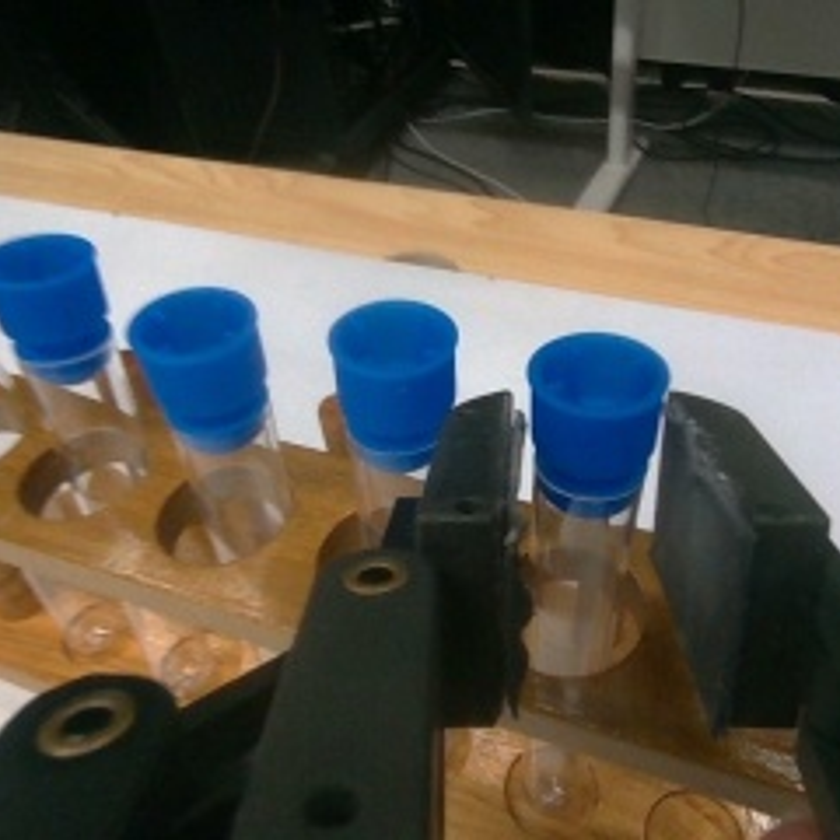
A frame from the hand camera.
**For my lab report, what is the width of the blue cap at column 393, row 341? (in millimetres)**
14 millimetres

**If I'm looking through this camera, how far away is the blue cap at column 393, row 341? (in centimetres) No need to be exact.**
10 centimetres

